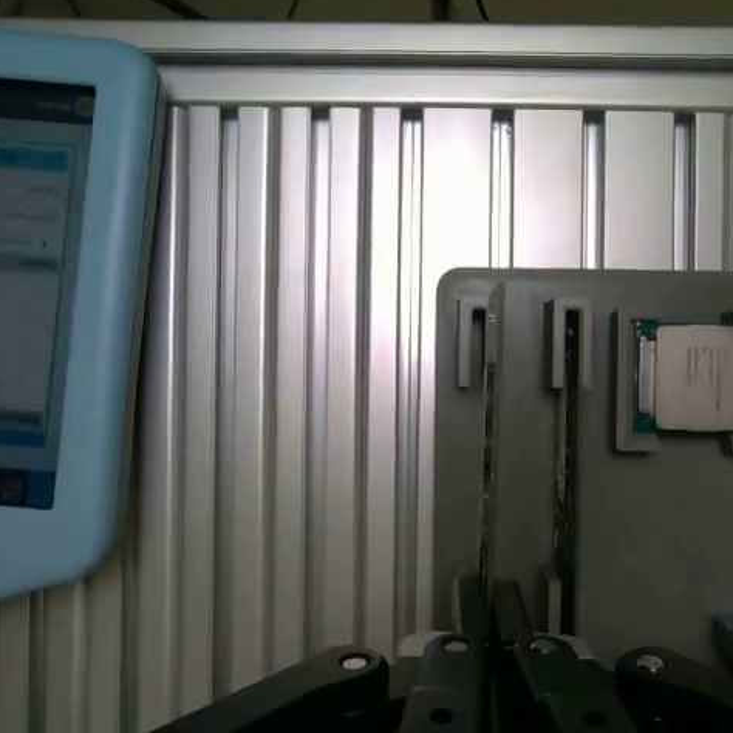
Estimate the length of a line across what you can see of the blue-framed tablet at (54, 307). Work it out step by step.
Real size: about 21.0 cm
Edges: (54, 36), (54, 583)
Size in pixels = 583 - 36 = 547 px
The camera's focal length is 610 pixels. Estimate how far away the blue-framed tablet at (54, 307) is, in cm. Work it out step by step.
Depth = focal length * real size / size in pixels = 610 * 21.0 / 547 = 23.4 cm
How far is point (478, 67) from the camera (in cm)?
26.9
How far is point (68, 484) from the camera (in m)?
0.226
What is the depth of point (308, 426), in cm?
26.6
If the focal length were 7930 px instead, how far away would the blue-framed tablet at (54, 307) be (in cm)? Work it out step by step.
Depth = focal length * real size / size in pixels = 7930 * 21.0 / 547 = 304.4 cm
